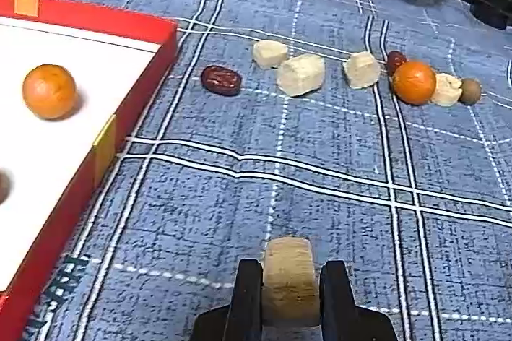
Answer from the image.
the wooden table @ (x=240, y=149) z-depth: not in this picture
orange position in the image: (x=414, y=81)
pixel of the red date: (x=222, y=79)
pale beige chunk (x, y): (x=290, y=274)
